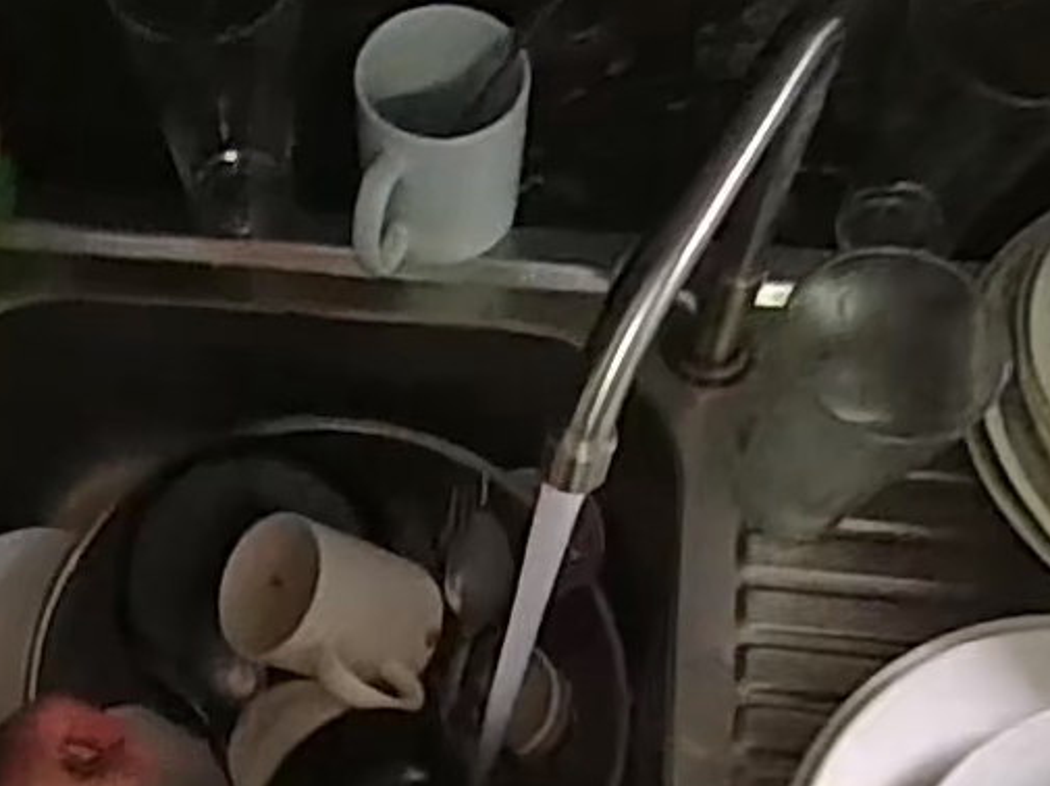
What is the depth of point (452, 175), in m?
0.557
